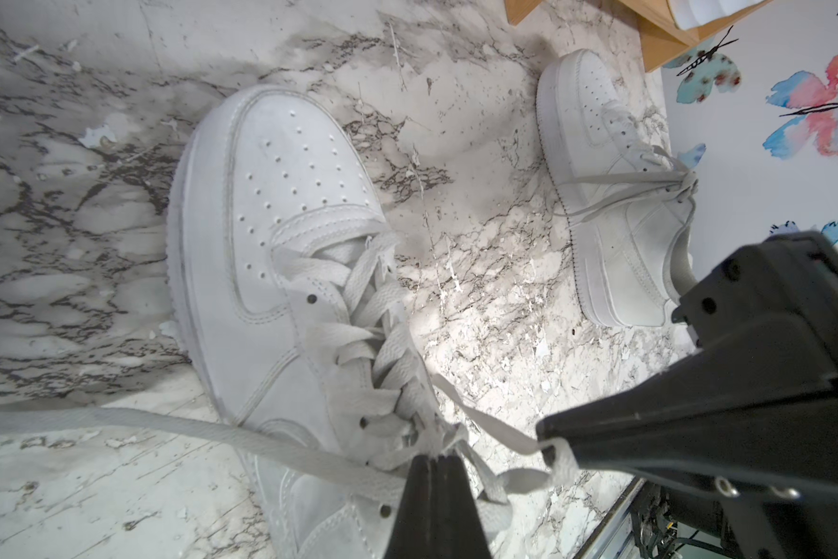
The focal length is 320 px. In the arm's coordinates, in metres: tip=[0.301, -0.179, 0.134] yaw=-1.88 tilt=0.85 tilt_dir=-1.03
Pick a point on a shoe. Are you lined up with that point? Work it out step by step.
Shoe: at (623, 193)
Spot straight below the gripper: (394, 449)
Offset right in the image ≈ 0.261 m
Offset up in the image ≈ 0.163 m
Image right, in the arm's axes = (cos(yaw), sin(yaw)) = (cos(-1.88), sin(-1.88)) = (-0.304, -0.953)
Image up, in the arm's axes = (-sin(yaw), cos(yaw)) = (0.953, -0.304)
Move = offset right × image right + offset up × image up = 0.261 × (-0.304, -0.953) + 0.163 × (0.953, -0.304) = (0.076, -0.298) m
Target = tip + move = (0.301, -0.179) + (0.076, -0.298) = (0.377, -0.477) m
Distance to move = √(0.076² + (-0.298)²) = 0.308 m
Lined up (within 0.02 m)? 0.308 ≥ 0.02, so no
